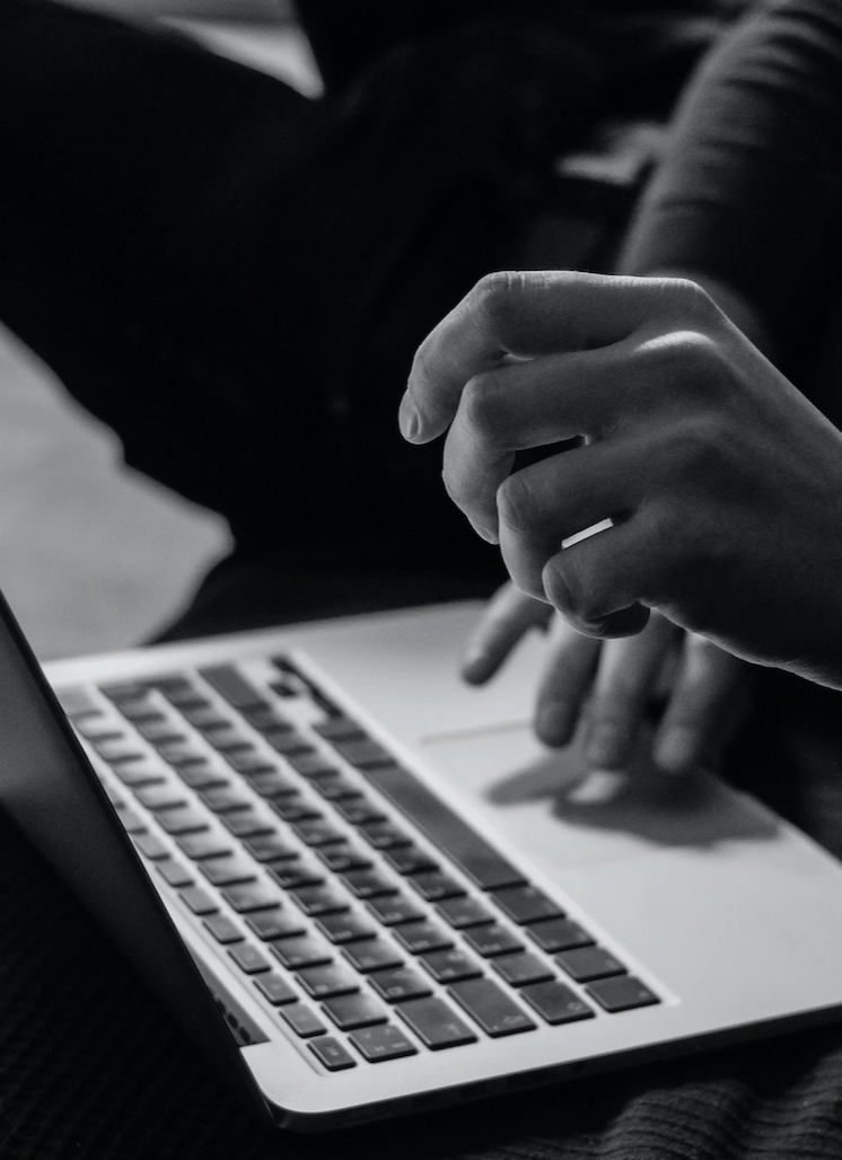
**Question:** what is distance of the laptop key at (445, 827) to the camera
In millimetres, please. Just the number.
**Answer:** 735

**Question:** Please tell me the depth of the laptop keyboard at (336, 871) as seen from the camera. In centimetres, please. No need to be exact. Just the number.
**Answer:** 71

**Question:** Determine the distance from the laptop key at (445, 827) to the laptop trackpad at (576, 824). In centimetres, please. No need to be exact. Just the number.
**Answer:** 5

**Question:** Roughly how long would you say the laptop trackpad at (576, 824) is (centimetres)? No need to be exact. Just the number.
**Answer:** 12

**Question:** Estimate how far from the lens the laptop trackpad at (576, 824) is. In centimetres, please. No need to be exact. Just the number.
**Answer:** 75

